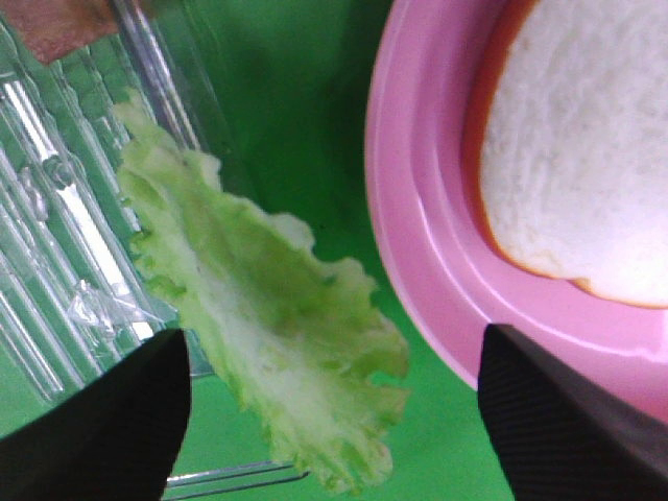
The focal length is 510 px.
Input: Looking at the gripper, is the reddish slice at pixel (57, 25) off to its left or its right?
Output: left
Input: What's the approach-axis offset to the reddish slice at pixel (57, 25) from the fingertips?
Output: 6.1 cm
